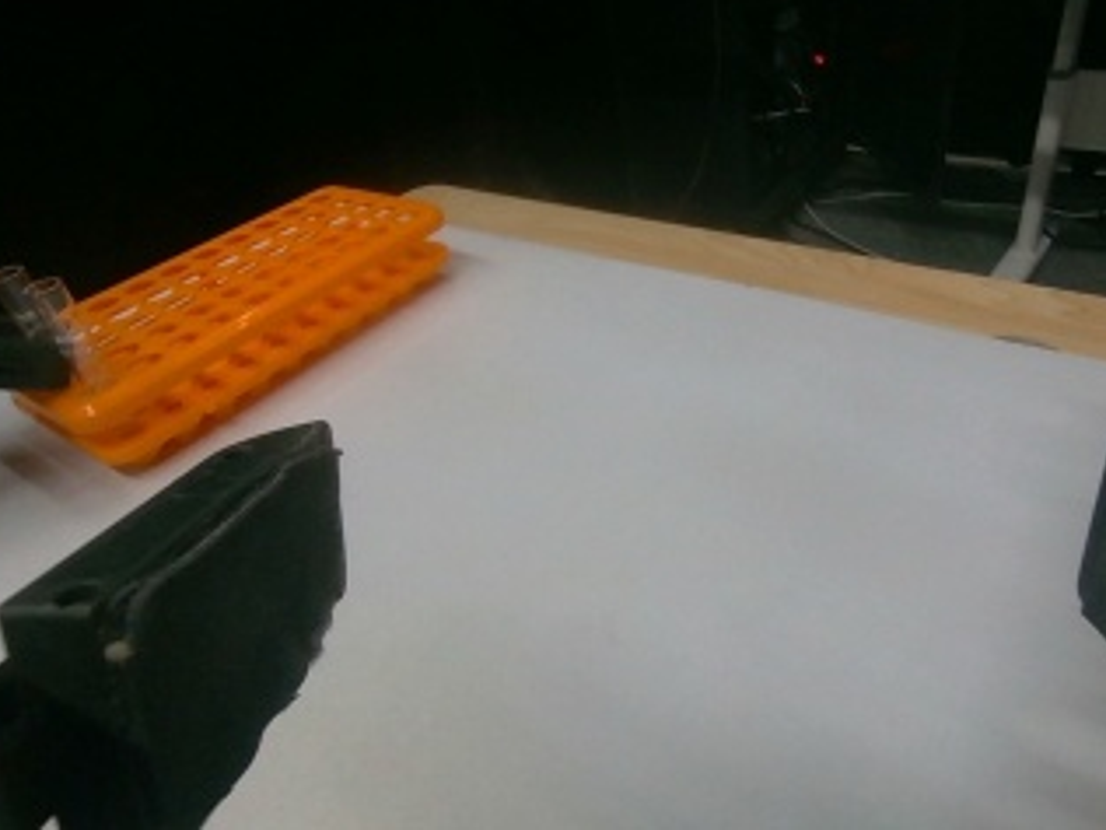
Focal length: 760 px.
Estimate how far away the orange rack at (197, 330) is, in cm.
43.0
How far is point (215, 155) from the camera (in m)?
1.039
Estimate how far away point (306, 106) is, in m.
1.182
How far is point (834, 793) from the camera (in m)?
0.220
